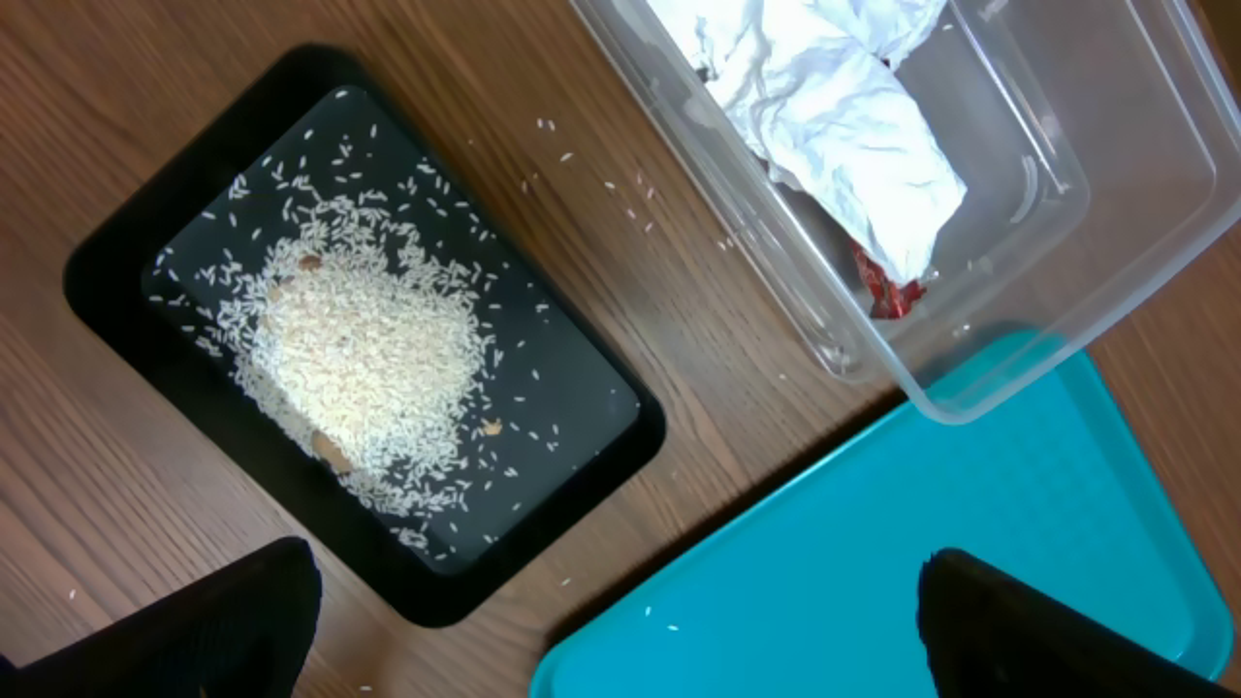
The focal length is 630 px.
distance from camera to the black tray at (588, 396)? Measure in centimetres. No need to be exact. Estimated at 37cm.
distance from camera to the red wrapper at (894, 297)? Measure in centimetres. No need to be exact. Estimated at 33cm.
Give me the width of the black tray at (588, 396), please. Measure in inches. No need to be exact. I'd say 7in.
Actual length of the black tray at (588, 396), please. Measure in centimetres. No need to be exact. Approximately 28cm.
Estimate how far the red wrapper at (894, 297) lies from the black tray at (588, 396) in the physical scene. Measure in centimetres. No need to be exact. Approximately 18cm.
